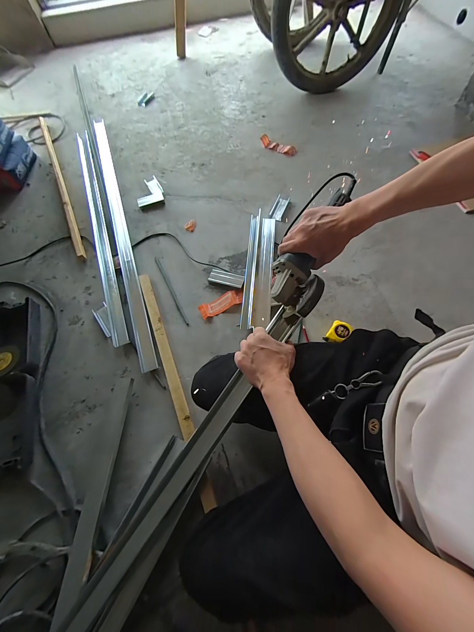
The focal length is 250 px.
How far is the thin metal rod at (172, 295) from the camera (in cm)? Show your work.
Edges: (156, 257), (188, 326)
Physical size ~ 26.8 cm
Size in pixels = sqrt((188 - 156)**2 + (326 - 257)**2) = 76 px
Distance from the camera = focal length * physical size / size in pixels = 250 * 26.8 / 76 = 88.2 cm
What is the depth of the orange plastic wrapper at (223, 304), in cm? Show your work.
Edges: (200, 313), (243, 293)
Physical size ~ 15.8 cm
Size in pixels = sqrt((243 - 200)**2 + (313 - 293)**2) = 47 px
Distance from the camera = focal length * physical size / size in pixels = 250 * 15.8 / 47 = 84.0 cm
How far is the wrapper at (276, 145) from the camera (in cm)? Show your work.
Edges: (260, 139), (296, 154)
Physical size ~ 18.1 cm
Size in pixels = sqrt((296 - 260)**2 + (154 - 139)**2) = 39 px
Distance from the camera = focal length * physical size / size in pixels = 250 * 18.1 / 39 = 116.0 cm
